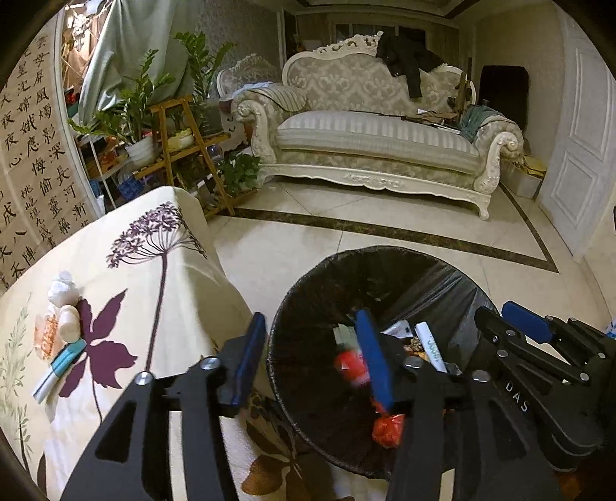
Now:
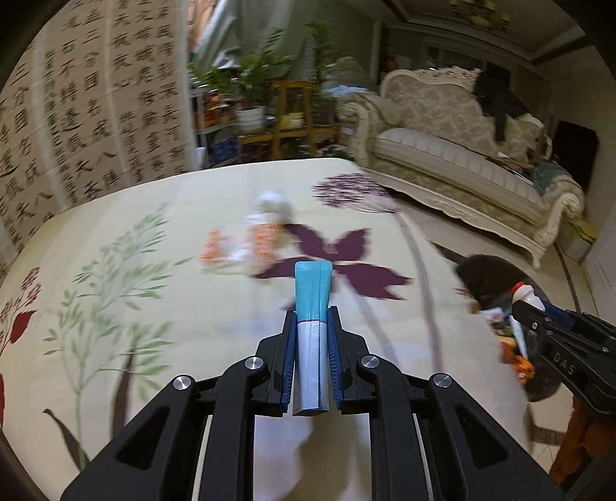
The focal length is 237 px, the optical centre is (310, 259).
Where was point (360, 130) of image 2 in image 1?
[259, 126]
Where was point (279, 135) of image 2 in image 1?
[170, 160]
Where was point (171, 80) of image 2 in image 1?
[56, 141]
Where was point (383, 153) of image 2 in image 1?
[286, 144]
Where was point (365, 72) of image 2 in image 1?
[273, 65]
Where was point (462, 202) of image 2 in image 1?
[383, 172]
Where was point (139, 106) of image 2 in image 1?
[34, 177]
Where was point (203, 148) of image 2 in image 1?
[102, 197]
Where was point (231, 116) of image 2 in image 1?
[126, 153]
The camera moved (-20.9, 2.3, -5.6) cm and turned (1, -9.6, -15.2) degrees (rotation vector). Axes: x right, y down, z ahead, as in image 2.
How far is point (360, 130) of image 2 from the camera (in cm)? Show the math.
Match in image 1: (259, 126)
Lens distortion: too large to triangulate
Depth by eye ≈ 138.0 cm
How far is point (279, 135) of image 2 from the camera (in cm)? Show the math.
Match in image 1: (170, 160)
Lens distortion: too large to triangulate
Depth by eye ≈ 106.9 cm
